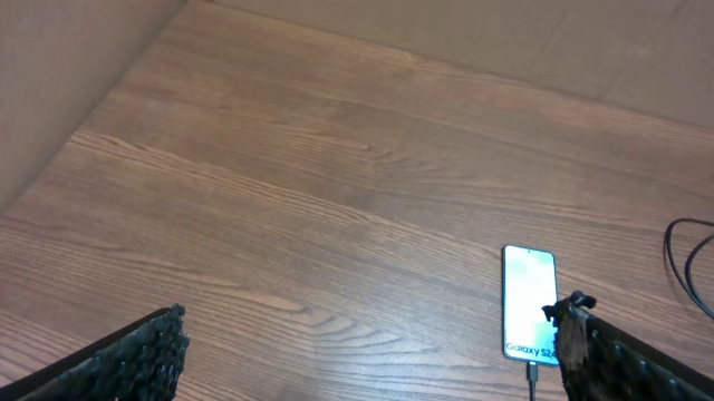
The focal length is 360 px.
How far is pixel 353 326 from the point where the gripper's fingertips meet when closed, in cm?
40.4

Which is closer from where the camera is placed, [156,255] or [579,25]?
[156,255]

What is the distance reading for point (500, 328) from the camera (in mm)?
489

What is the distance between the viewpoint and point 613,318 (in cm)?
50.5

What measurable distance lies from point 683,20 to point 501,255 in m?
0.466

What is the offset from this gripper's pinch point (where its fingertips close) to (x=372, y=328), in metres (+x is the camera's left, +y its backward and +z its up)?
(-0.019, -0.383, -0.134)

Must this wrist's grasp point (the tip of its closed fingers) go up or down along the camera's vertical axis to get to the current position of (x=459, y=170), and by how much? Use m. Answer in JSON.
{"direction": "up", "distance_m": 0.084}

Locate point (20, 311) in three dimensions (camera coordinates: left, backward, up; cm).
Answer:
(43.3, -46.1, -14.2)

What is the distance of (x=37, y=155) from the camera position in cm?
55.2

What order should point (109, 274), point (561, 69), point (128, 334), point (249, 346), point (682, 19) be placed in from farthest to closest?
point (561, 69) > point (682, 19) > point (109, 274) > point (249, 346) > point (128, 334)

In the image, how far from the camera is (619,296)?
0.520 metres

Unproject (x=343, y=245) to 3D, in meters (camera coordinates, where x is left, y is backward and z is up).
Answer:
(0.022, -0.528, -0.065)

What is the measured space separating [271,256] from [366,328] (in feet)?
0.540

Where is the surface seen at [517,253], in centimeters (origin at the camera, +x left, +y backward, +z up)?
(-23.6, -53.6, -7.7)

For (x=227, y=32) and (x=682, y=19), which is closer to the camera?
(x=682, y=19)

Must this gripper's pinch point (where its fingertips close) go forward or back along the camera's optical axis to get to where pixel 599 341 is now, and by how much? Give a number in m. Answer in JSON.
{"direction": "back", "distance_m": 0.019}

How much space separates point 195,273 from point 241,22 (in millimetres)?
526

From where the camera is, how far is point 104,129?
1.956ft

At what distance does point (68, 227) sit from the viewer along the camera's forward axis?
1.690 ft

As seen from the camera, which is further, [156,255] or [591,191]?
[591,191]

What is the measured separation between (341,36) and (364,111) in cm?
20.5

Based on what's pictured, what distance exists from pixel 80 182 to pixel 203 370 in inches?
13.78

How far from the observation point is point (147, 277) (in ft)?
1.607

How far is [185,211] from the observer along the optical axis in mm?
538

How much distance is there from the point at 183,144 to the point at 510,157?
550 mm

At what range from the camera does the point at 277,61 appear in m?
0.693

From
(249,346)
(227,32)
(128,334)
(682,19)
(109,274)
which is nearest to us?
(128,334)
